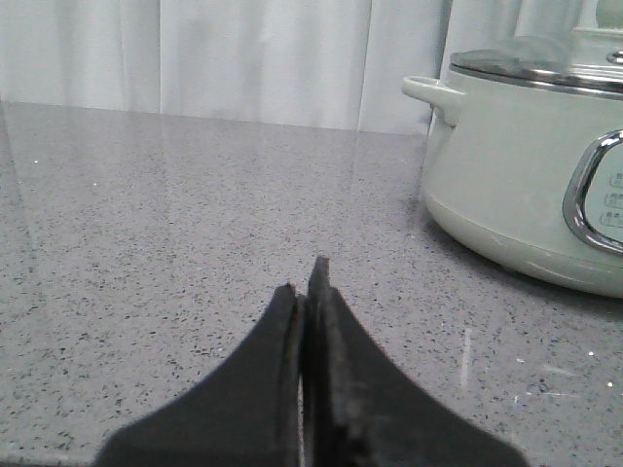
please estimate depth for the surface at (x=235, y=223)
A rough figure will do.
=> about 392mm
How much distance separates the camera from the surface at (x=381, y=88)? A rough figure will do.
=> about 743mm
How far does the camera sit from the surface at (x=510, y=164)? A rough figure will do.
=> about 306mm
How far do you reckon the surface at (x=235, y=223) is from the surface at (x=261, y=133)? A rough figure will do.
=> about 331mm
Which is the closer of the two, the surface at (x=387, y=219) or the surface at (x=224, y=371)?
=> the surface at (x=224, y=371)
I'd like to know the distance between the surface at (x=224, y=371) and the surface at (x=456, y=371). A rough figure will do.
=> about 193mm
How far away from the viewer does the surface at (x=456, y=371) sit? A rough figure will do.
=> about 242mm
